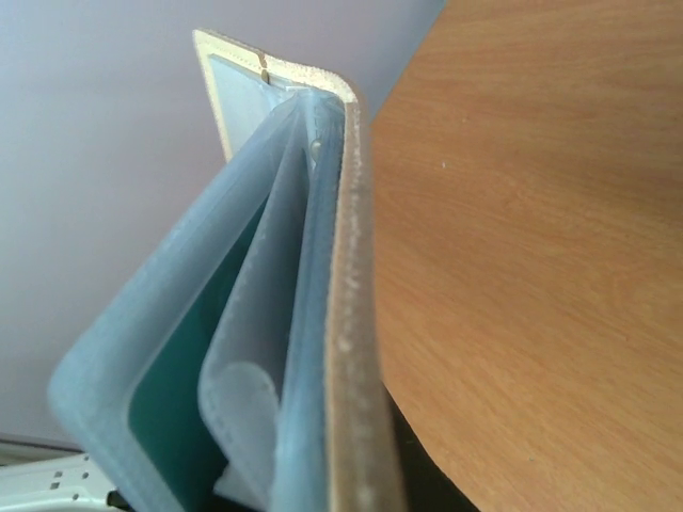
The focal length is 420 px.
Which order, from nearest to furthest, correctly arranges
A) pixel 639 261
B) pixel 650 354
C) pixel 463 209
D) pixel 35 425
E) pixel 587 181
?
pixel 650 354 < pixel 639 261 < pixel 587 181 < pixel 463 209 < pixel 35 425

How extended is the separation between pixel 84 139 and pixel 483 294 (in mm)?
530

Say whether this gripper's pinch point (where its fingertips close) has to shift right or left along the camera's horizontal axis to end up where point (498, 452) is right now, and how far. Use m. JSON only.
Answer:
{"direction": "right", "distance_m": 0.119}

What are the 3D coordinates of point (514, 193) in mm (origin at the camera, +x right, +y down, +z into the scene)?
(168, -56, 397)

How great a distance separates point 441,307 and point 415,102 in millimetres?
318

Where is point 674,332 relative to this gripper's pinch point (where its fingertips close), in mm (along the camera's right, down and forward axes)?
(213, 16, 168)

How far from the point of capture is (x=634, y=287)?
0.951 ft

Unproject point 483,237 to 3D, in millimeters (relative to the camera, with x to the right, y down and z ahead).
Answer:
(140, -15, 402)

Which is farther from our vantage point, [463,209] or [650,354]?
[463,209]

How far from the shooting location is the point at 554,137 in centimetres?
39.1

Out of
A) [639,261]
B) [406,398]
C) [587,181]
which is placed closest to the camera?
[639,261]

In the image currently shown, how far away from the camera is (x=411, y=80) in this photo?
0.62 metres

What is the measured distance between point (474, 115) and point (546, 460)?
0.36m

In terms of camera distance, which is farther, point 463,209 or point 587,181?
point 463,209

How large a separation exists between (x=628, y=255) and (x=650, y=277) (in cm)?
2.3

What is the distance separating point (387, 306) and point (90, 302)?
45.9 centimetres

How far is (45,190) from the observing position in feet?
1.80

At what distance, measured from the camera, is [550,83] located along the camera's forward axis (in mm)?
422

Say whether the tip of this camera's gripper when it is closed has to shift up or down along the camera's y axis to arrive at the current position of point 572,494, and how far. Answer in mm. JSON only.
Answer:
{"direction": "down", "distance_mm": 121}

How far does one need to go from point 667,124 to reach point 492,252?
0.16 meters

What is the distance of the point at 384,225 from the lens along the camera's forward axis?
1.705ft

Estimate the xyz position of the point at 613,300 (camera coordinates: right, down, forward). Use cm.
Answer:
(19.6, 3.4, 29.6)

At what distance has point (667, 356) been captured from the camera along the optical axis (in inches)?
10.26

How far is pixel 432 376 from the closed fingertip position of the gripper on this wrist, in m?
0.31

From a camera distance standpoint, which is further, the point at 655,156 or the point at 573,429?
the point at 655,156

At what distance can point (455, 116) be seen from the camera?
1.668 feet

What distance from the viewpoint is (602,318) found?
29.7 centimetres
